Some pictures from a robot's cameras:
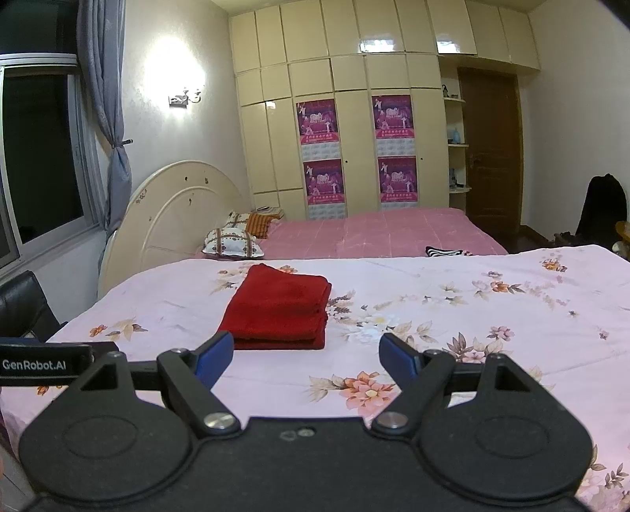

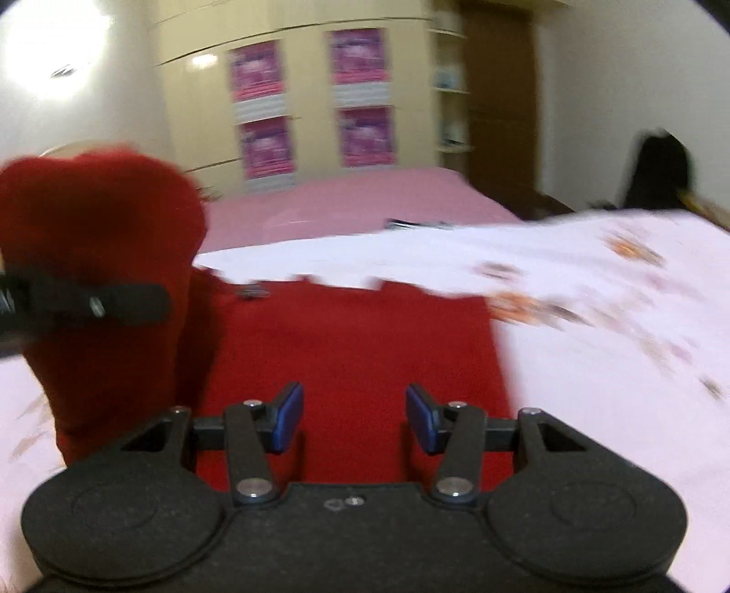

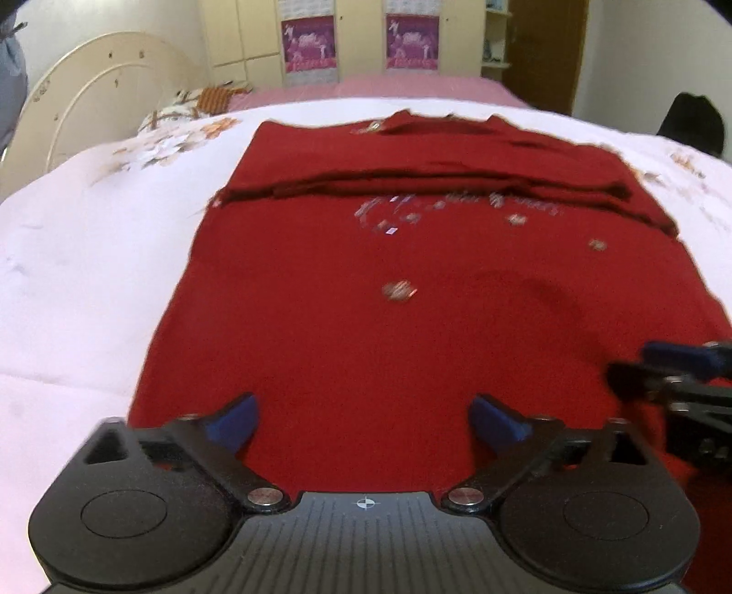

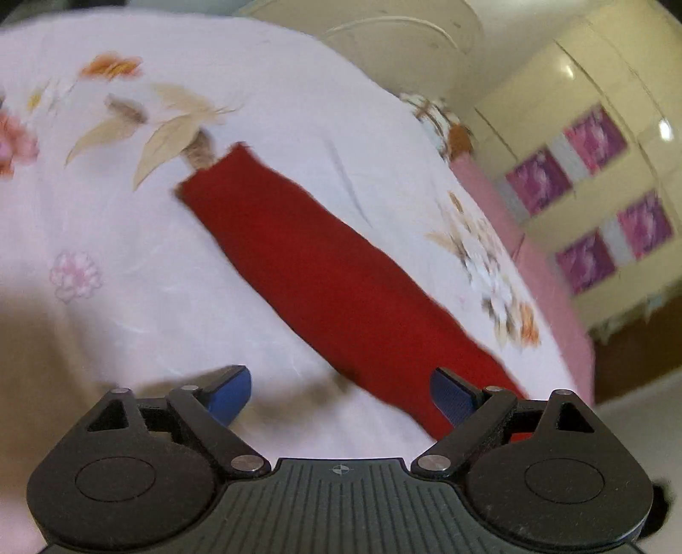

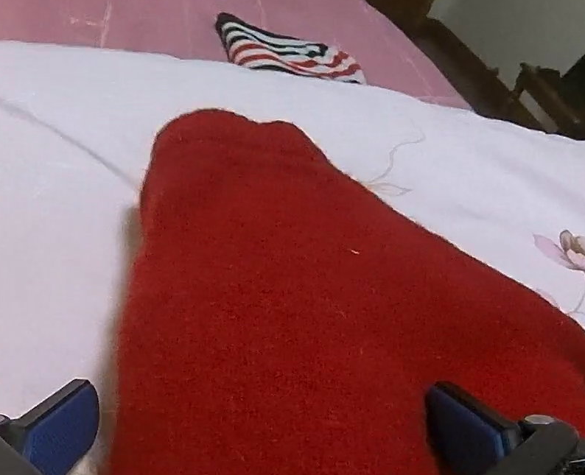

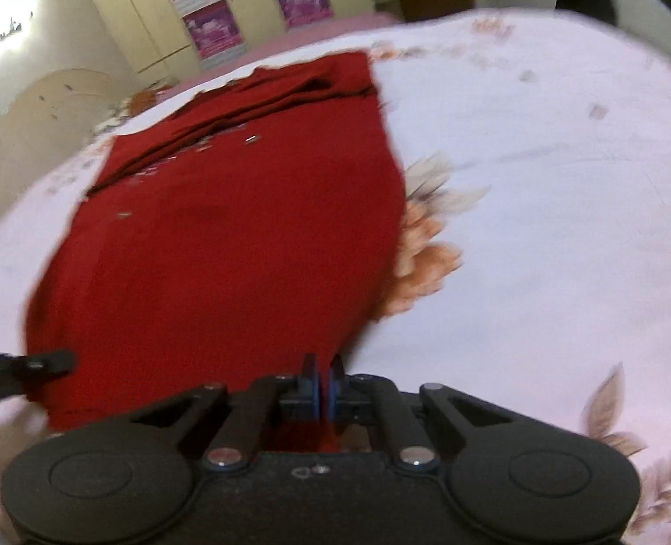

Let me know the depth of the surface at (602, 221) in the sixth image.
0.14 meters

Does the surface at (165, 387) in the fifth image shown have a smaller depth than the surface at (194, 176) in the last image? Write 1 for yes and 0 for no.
1

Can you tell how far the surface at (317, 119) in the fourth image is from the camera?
0.26 meters

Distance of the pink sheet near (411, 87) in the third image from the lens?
1.38 meters

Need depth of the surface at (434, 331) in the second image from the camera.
0.26 meters

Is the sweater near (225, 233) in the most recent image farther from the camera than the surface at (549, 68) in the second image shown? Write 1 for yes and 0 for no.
0

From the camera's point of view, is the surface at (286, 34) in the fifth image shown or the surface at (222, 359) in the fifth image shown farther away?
The surface at (286, 34) in the fifth image shown

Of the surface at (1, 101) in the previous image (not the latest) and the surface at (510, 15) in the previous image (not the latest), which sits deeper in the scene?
The surface at (510, 15) in the previous image (not the latest)

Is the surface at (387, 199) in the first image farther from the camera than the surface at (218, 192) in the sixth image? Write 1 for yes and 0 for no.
1

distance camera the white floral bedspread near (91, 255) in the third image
0.23 meters

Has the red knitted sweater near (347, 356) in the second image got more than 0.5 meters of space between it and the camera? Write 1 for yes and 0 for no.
0

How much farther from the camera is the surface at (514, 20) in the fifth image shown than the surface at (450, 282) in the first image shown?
1.94 meters

